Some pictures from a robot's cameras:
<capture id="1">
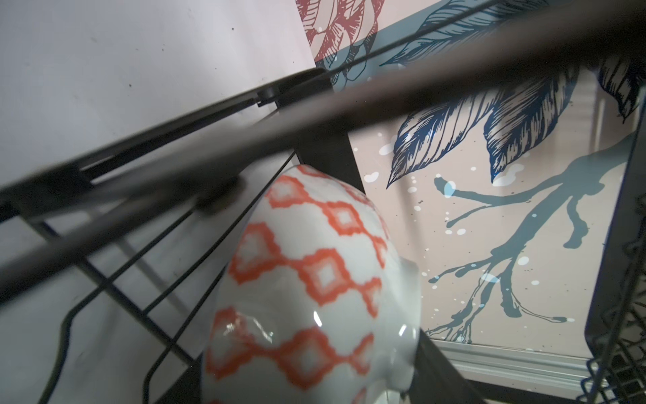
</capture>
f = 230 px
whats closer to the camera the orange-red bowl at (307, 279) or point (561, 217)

orange-red bowl at (307, 279)

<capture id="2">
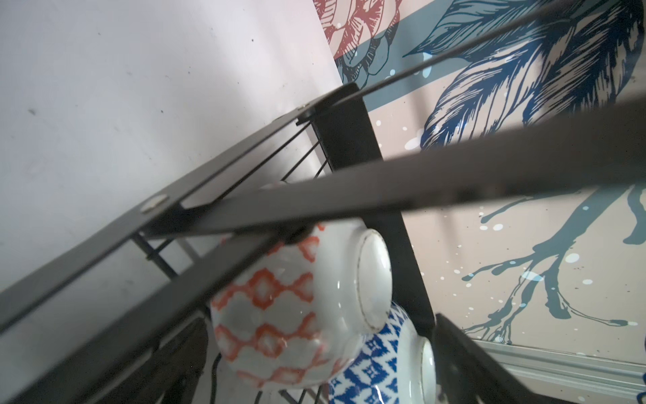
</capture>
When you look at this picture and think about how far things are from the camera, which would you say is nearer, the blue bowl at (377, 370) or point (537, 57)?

blue bowl at (377, 370)

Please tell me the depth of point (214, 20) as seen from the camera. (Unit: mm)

160

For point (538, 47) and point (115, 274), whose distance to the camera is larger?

point (538, 47)

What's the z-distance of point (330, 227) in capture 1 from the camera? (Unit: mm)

72

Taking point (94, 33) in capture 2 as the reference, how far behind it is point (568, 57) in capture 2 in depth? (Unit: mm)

157

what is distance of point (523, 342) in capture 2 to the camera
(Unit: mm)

491

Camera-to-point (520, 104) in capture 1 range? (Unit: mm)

308

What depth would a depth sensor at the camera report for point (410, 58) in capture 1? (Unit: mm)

319

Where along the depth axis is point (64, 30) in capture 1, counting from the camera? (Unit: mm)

96

